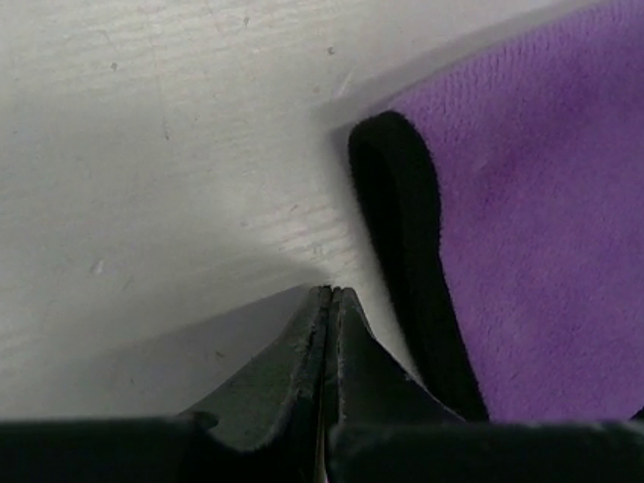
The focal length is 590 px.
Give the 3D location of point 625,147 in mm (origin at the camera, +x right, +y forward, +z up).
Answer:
(93, 173, 29)

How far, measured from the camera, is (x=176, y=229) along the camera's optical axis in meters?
0.139

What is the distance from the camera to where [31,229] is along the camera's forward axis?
12.8 centimetres

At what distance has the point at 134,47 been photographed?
0.128m

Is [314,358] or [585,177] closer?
[314,358]

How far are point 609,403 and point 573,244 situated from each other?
56mm

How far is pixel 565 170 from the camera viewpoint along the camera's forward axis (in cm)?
16.6

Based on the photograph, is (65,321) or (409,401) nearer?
(409,401)

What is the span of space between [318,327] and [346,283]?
0.042 meters

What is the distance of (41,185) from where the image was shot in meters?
0.127

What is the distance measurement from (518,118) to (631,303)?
0.076 m

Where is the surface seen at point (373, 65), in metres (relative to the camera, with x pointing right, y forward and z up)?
(0.013, 0.148, 0.045)

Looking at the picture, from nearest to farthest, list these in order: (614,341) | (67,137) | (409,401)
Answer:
(409,401) < (67,137) < (614,341)

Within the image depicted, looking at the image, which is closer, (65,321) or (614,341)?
(65,321)

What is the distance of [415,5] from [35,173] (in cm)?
9.9

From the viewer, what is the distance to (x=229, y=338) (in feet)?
0.486

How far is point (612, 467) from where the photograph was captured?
0.104ft

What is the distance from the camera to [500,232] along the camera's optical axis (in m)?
0.161

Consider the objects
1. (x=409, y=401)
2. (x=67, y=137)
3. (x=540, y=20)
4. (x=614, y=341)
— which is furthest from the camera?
(x=614, y=341)

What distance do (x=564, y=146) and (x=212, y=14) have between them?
0.103m

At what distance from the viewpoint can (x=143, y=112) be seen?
0.131 m

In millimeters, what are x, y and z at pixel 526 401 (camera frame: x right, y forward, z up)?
(61, 174, -47)
